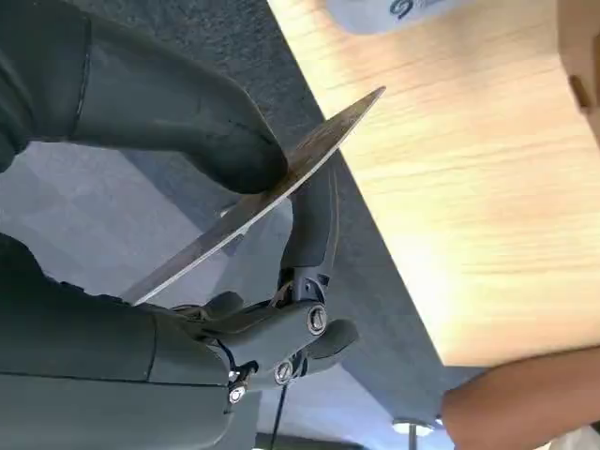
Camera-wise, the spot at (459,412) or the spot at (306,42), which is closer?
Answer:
I'd say the spot at (306,42).
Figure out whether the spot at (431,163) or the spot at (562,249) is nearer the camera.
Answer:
It looks like the spot at (431,163) is nearer.
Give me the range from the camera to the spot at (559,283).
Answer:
About 35.9cm.
